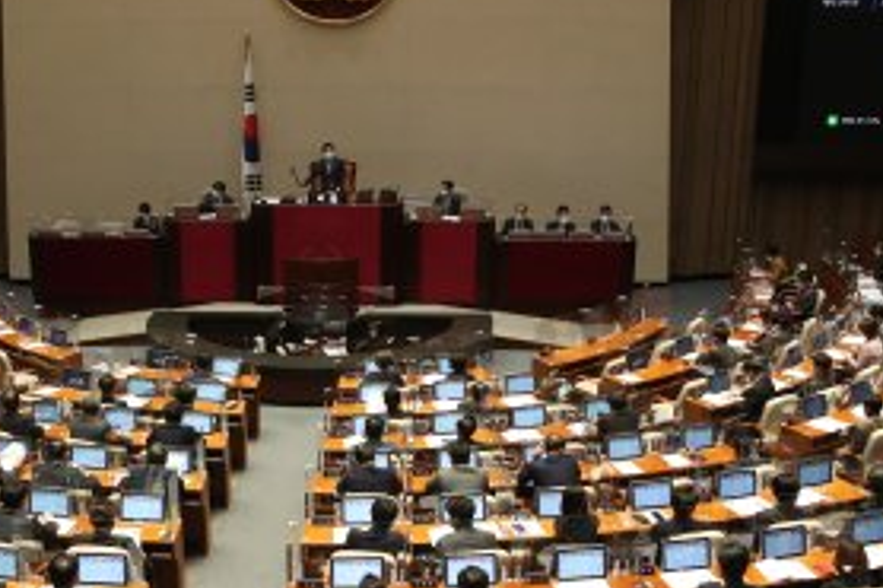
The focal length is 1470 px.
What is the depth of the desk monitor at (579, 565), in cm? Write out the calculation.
Opposite edges: (552, 564), (607, 560)
Actual size ≈ 36.8 cm
Size in pixels = sqrt((607 - 552)^2 + (564 - 560)^2) = 55 px
Depth = focal length * actual size / size in pixels = 1470 * 36.8 / 55 = 983.6 cm
